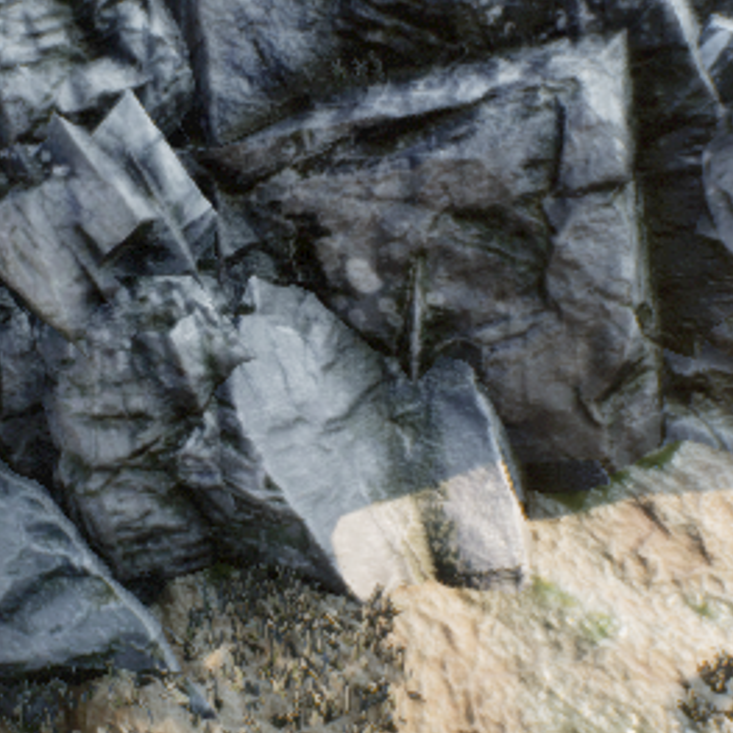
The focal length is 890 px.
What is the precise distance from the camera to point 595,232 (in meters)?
9.28

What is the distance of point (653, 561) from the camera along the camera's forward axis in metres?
9.83

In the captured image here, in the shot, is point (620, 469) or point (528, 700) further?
point (620, 469)

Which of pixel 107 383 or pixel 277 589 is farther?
pixel 277 589

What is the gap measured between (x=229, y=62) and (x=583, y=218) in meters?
3.90

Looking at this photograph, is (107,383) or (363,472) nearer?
(107,383)

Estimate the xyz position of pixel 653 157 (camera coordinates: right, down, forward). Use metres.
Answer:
(3.04, -2.30, 10.13)

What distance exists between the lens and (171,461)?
8659 millimetres

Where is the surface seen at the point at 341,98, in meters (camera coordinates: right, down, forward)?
(-0.30, -2.80, 9.20)

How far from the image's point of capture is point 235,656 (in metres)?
8.35

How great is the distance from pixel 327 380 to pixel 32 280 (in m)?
3.19

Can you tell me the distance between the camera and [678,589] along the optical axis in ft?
31.6

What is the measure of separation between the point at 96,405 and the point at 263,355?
177 centimetres

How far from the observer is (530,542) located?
976 cm

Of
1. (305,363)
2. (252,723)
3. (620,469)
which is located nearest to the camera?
(252,723)

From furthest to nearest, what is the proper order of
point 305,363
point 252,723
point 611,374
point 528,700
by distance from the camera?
point 611,374
point 305,363
point 528,700
point 252,723

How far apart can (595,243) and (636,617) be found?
12.0ft

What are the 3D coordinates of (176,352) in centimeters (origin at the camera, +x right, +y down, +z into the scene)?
(-182, -14, 824)

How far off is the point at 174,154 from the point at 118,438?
2835 mm

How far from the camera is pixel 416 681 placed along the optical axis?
8521 mm

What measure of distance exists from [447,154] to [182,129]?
2.73m

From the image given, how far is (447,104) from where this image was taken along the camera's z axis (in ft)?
29.2

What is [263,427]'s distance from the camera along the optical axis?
882 cm
